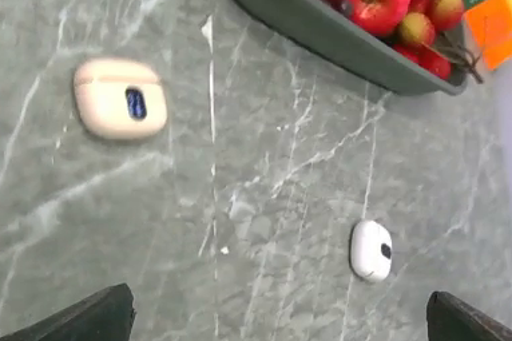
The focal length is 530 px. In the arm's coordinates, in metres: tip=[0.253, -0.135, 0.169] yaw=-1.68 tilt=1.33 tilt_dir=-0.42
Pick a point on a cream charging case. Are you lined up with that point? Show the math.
Cream charging case: pixel (120, 100)
Where the gripper would land if lowered straight down: (23, 336)
Offset right in the picture ≈ 0.020 m
Offset up in the picture ≈ 0.129 m
Picture right, in the arm's axes = (cos(yaw), sin(yaw)) = (cos(-1.68), sin(-1.68)) = (-0.109, -0.994)
Picture up, in the arm's axes = (-sin(yaw), cos(yaw)) = (0.994, -0.109)
Move = offset right * picture right + offset up * picture up = 0.020 * (-0.109, -0.994) + 0.129 * (0.994, -0.109) = (0.126, -0.034) m
Goal = tip + move = (0.253, -0.135) + (0.126, -0.034) = (0.379, -0.169) m
Distance to move = sqrt(0.126^2 + (-0.034)^2) = 0.131 m
Lined up (within 0.02 m)? 0.131 >= 0.02, so no
